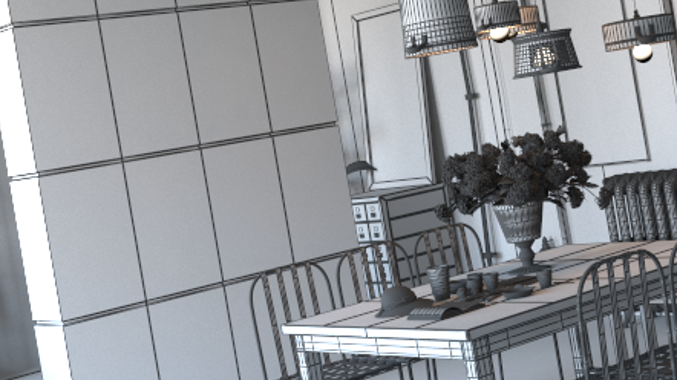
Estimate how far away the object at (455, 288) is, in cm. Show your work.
Endpoints: (430, 288), (483, 289)
Physical span: about 23.3 cm
Span in pixels = sqrt((483 - 430)^2 + (289 - 288)^2) = 53 px
Focal length: about 1360 px
Distance from the camera = focal length * physical span / span in pixels = 1360 * 23.3 / 53 = 597.9 cm
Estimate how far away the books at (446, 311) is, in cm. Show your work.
Endpoints: (407, 319), (481, 302)
Physical span: about 30.1 cm
Span in pixels = sqrt((481 - 407)^2 + (319 - 302)^2) = 76 px
Distance from the camera = focal length * physical span / span in pixels = 1360 * 30.1 / 76 = 538.6 cm
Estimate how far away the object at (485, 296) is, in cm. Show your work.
Endpoints: (465, 295), (504, 300)
Physical span: about 16.6 cm
Span in pixels = sqrt((504 - 465)^2 + (300 - 295)^2) = 39 px
Distance from the camera = focal length * physical span / span in pixels = 1360 * 16.6 / 39 = 578.9 cm
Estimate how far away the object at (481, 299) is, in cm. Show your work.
Endpoints: (450, 299), (506, 300)
Physical span: about 23.8 cm
Span in pixels = sqrt((506 - 450)^2 + (300 - 299)^2) = 56 px
Distance from the camera = focal length * physical span / span in pixels = 1360 * 23.8 / 56 = 578.0 cm
